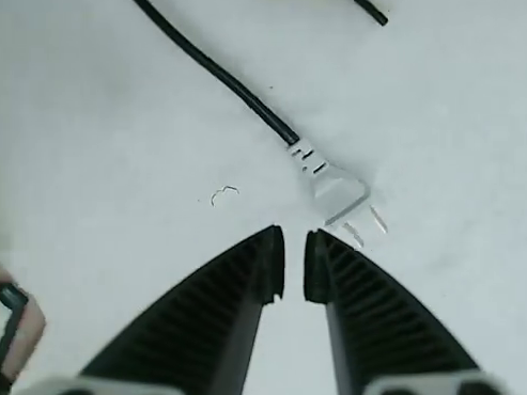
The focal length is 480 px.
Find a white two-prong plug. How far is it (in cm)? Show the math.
Pixel: (341, 193)
Opposite edges: (314, 202), (358, 178)
Size in pixels = √((358 − 314)² + (202 − 178)²) = 50 px
Actual size ≈ 2.1 cm
Depth = focal length × actual size ÷ size in pixels = 480 × 2.1 ÷ 50 = 20.2 cm
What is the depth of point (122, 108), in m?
0.186
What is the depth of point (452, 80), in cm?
18.7
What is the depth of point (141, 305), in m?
0.228
